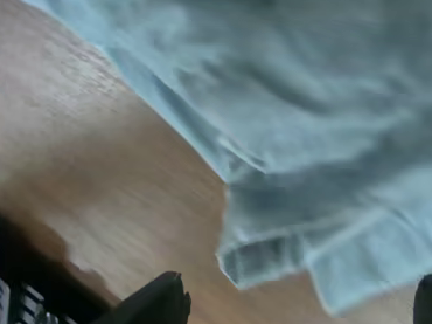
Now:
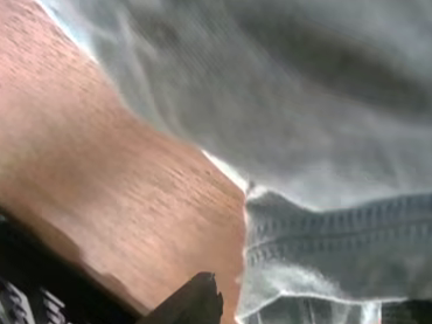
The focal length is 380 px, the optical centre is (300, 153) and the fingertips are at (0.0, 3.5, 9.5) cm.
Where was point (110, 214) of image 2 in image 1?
[106, 212]
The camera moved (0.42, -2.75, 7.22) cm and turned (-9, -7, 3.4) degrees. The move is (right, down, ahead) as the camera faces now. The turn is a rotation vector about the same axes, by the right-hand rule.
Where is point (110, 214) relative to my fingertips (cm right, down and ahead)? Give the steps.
Match in image 1: (106, 212)
Lens distortion: small
With the camera's turn undone = (106, 212) rotated by (9, 7, -3.4) degrees = (165, 160)
Disparity in x = 165 - 110 = 55 px
Pixels from centre = 165 - 300 = -135 px
Depth = (focal length * move right - pixels from centre * move ahead) / disparity = (380 * 0.42 - (-135) * 7.22) / 55 = (159.6 - (-974.7)) / 55 = 1134.3 / 55 = 20.6 cm
Right of the camera = (x - centre x) * depth / focal length = (110 - 300) * 20.6 / 380 = -10.3 cm
Down from the camera = (y - centre y) * depth / focal length = (214 - 153) * 20.6 / 380 = 3.3 cm
Offset = (right, down, depth) - fingertips = (-10.3, 3.3, 20.6) - (0.0, 3.5, 9.5) = (-10.3, -0.2, 11.1) cm
Is that point where the fingertips would close? no
